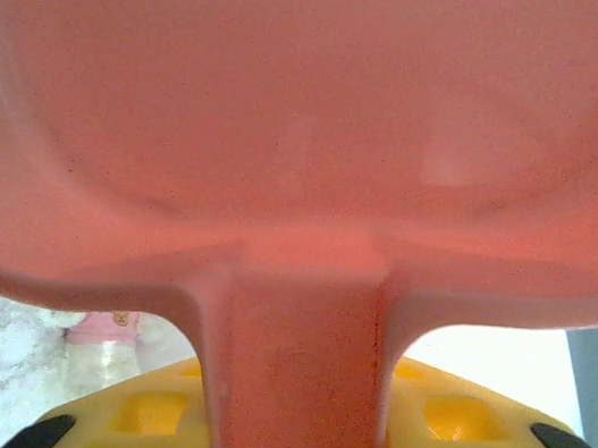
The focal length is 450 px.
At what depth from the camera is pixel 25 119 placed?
0.272ft

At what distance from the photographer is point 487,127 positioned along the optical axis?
0.078 m

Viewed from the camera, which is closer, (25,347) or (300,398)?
(300,398)

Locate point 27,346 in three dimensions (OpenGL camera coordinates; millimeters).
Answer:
(-380, -172, -612)

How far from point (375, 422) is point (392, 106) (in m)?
0.052

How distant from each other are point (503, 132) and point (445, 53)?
0.017 meters

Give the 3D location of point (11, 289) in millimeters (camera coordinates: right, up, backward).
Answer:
(-42, -10, -65)

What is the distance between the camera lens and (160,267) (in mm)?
68

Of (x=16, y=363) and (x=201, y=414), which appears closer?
(x=201, y=414)

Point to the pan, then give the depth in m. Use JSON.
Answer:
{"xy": [300, 112], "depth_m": 0.080}

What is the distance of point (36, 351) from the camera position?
637mm

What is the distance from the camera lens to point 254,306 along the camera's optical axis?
2.55 inches

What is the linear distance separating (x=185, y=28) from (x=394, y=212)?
0.164ft

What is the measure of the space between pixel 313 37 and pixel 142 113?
35 mm

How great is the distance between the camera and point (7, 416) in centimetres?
55.8

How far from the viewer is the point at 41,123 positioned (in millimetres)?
84

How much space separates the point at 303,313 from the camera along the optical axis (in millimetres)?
64
